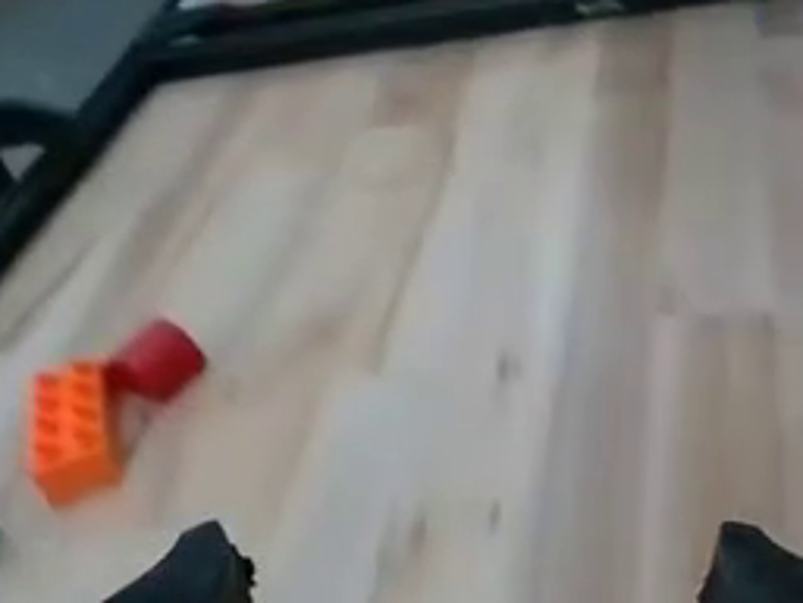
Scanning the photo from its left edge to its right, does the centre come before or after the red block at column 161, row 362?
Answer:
after
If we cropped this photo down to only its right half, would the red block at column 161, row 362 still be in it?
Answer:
no
